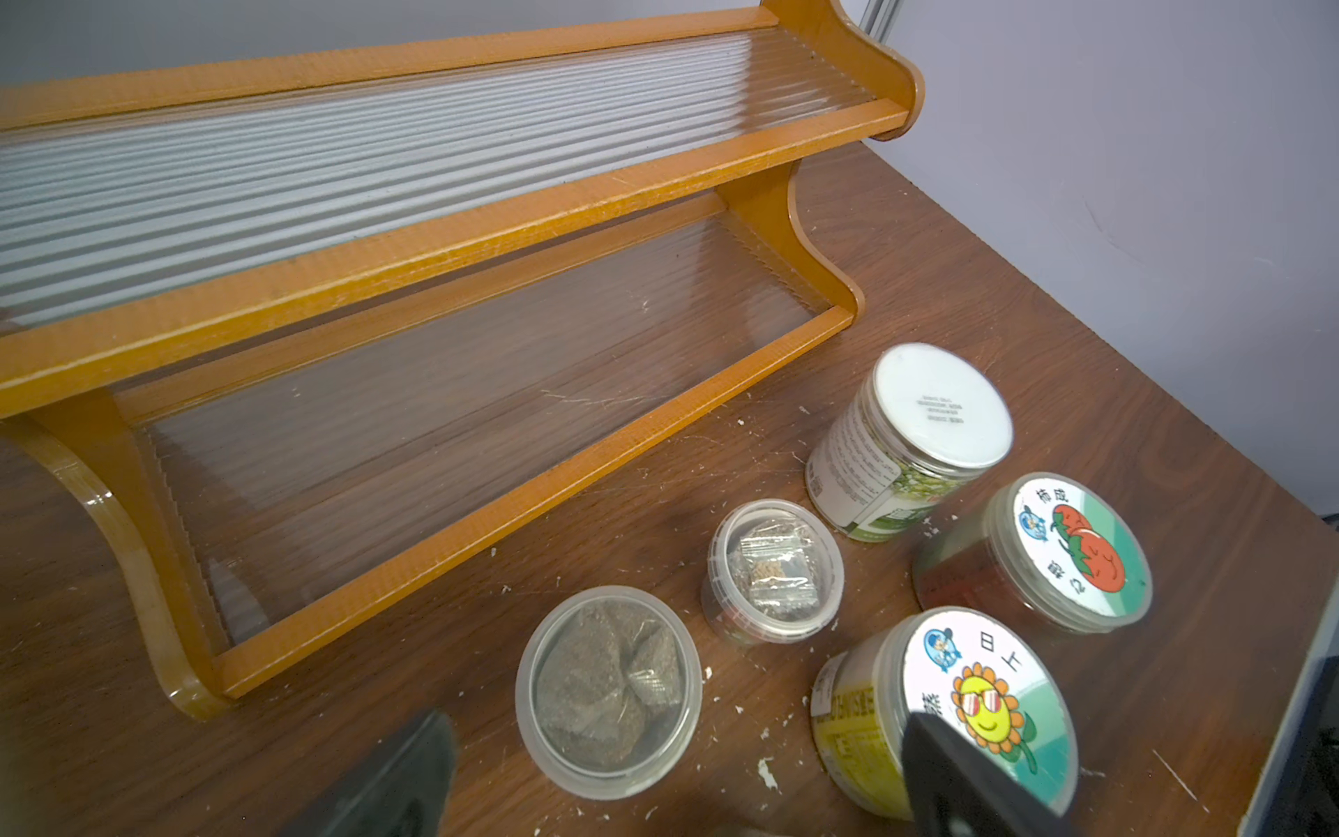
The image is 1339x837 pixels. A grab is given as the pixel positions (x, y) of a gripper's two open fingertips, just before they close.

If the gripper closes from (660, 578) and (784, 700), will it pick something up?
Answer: No

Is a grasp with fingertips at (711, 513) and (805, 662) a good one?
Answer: Yes

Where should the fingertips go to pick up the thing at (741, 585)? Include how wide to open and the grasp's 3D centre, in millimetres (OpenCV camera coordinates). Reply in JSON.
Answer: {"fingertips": [[713, 520], [817, 641]], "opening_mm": 83, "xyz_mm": [52, 66, 267]}

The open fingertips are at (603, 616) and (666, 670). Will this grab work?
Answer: No

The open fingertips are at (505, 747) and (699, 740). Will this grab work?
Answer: Yes

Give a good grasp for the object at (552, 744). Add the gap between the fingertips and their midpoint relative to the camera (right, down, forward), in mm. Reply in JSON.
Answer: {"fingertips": [[499, 718], [692, 754]], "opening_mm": 90, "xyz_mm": [-34, 122, 217]}

